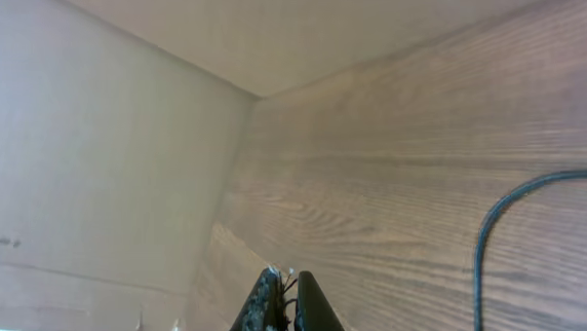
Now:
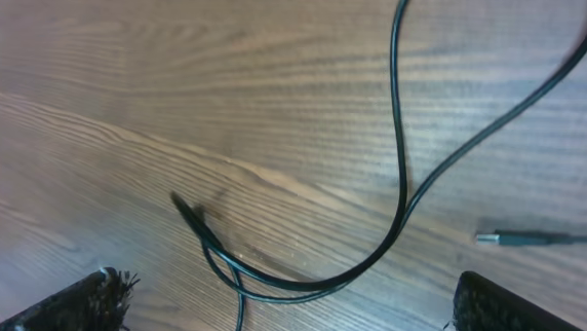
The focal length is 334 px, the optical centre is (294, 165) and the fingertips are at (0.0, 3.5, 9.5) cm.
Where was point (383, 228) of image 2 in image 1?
out of view
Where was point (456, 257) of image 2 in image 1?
out of view
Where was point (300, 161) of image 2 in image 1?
out of view
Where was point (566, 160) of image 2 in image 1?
out of view
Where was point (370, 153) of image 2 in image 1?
out of view
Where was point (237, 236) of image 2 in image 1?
out of view
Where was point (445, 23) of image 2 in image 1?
[522, 253]
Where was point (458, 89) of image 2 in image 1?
[537, 319]
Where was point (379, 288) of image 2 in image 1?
out of view
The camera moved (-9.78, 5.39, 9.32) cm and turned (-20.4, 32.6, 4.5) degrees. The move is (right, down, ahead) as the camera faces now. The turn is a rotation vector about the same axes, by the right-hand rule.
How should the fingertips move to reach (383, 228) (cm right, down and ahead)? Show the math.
Same point in image 1: out of view, so can't triangulate
Depth ≈ 25.0 cm
Right of the camera = (x − centre x) × depth / focal length = (383 − 294) × 25.0 / 334 = 6.7 cm
Down from the camera = (y − centre y) × depth / focal length = (228 − 165) × 25.0 / 334 = 4.7 cm
Offset = (right, down, depth) − fingertips = (6.7, 4.7, 25.0) − (0.0, 3.5, 9.5) = (6.7, 1.2, 15.5) cm
Between the fingers? no
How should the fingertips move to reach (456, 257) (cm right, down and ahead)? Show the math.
Same point in image 1: out of view, so can't triangulate
Depth ≈ 22.7 cm
Right of the camera = (x − centre x) × depth / focal length = (456 − 294) × 22.7 / 334 = 11.0 cm
Down from the camera = (y − centre y) × depth / focal length = (257 − 165) × 22.7 / 334 = 6.3 cm
Offset = (right, down, depth) − fingertips = (11.0, 6.3, 22.7) − (0.0, 3.5, 9.5) = (11.0, 2.8, 13.2) cm
Between the fingers? no
